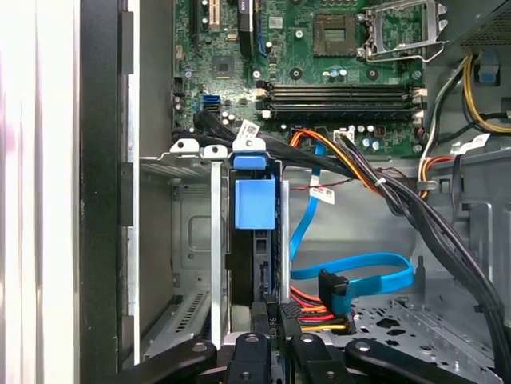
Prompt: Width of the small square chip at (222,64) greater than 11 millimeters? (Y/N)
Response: Y

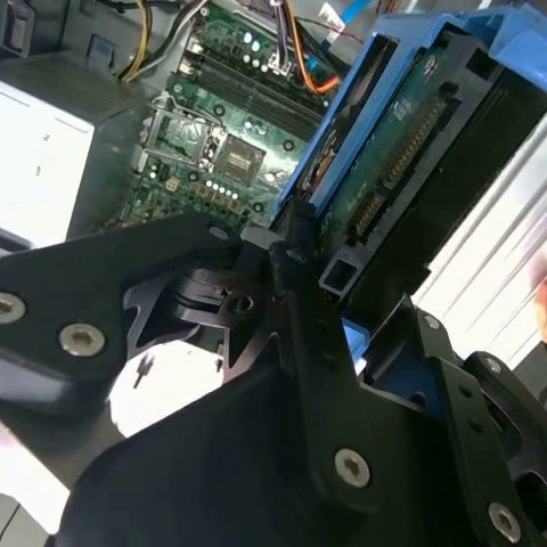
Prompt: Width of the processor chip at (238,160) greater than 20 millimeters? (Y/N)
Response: Y

